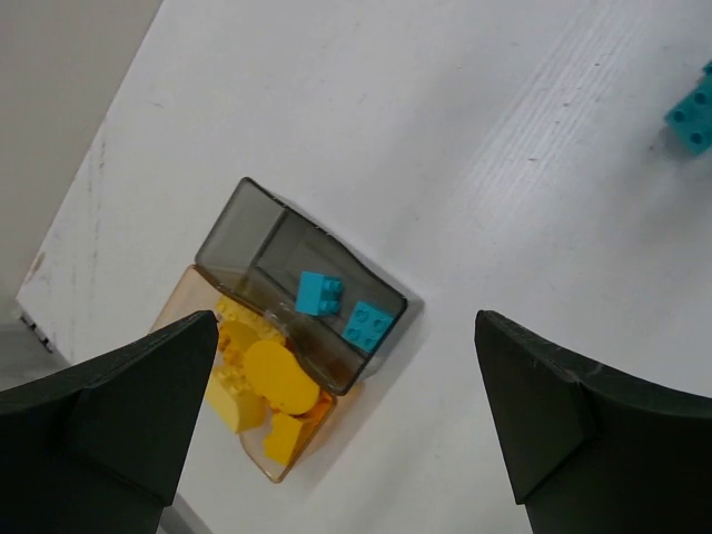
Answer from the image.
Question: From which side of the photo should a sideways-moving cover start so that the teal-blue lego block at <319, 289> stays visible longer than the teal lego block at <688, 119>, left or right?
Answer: right

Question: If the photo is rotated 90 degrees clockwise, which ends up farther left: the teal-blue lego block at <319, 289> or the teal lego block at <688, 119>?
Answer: the teal-blue lego block

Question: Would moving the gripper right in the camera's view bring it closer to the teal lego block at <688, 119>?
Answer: yes

